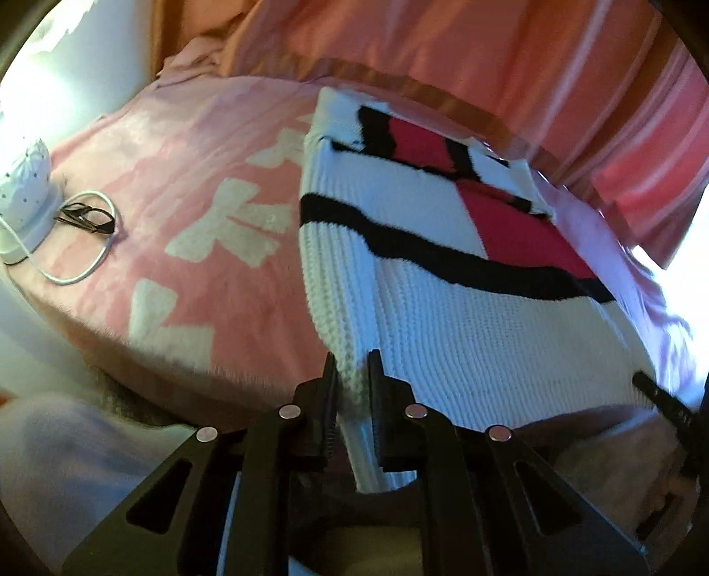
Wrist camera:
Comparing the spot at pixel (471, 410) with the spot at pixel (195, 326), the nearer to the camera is the spot at pixel (471, 410).
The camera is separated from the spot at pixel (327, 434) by 7.1 centimeters.
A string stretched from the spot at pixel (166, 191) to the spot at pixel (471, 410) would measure 34.6 centimeters.
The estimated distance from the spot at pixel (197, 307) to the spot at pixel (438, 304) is 18.4 centimeters.
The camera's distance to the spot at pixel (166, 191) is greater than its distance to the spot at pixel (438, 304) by 4.0 centimeters.
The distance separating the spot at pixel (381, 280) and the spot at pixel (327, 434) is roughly 12.5 centimeters.
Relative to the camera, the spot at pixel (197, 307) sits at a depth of 18.9 centimeters.
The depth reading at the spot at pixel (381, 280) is 18.4 centimeters.
